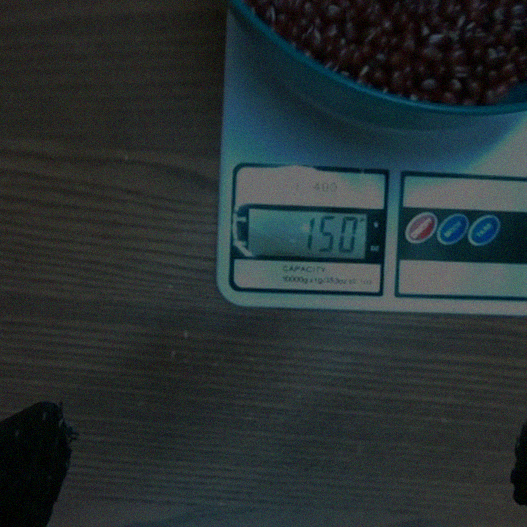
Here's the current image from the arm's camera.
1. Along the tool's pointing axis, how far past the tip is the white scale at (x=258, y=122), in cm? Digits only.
14.3
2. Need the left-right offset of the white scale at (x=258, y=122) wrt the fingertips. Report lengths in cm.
left: 1.9
